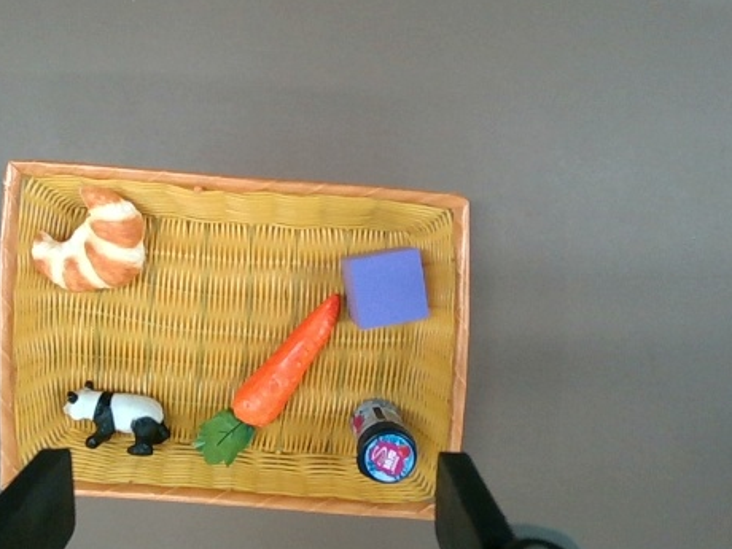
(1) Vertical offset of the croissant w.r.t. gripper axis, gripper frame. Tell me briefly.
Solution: Looks like 3.0 centimetres up.
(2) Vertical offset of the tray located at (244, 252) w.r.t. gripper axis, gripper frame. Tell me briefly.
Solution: Looks like 2.8 centimetres up.
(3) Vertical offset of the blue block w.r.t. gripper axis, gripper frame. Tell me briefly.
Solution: Looks like 0.7 centimetres up.
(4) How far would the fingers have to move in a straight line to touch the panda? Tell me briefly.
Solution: Approximately 41.7 centimetres.
